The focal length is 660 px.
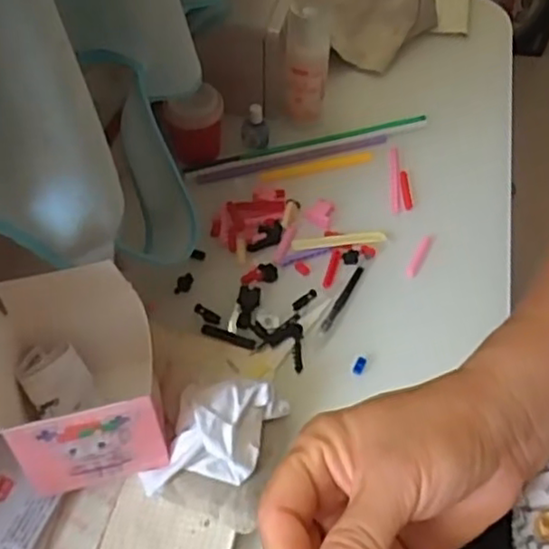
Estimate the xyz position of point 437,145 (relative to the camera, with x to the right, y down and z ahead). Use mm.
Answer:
(182, -145, 719)

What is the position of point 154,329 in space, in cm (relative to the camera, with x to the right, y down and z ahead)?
(-10.2, 4.4, 58.2)

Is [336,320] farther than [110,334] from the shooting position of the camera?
Yes

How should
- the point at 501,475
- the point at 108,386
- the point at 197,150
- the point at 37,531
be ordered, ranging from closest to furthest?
the point at 501,475 < the point at 37,531 < the point at 108,386 < the point at 197,150

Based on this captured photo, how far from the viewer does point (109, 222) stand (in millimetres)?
468

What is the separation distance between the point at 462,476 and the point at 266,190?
17.64 inches

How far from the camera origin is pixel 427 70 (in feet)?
2.75

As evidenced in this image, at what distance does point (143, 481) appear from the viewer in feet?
1.65

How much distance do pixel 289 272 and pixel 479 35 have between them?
458 mm

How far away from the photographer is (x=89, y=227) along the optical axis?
45.9 cm

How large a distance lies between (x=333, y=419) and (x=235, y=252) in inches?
14.28

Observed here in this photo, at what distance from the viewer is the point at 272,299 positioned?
1.995ft

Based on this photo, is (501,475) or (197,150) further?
(197,150)

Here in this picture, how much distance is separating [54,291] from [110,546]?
177 millimetres

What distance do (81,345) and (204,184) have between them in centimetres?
23.8

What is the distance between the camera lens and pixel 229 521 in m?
0.49

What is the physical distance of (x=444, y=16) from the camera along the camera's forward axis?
83.3 cm

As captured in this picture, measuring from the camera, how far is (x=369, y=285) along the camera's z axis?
0.62 metres

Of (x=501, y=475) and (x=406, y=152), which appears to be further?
(x=406, y=152)

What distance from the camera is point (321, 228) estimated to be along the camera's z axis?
0.65 m

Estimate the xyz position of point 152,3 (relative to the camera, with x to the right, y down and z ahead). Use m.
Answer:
(-0.083, -0.183, 0.427)

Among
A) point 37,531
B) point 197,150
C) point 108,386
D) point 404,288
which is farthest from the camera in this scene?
point 197,150

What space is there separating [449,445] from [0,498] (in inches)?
14.10
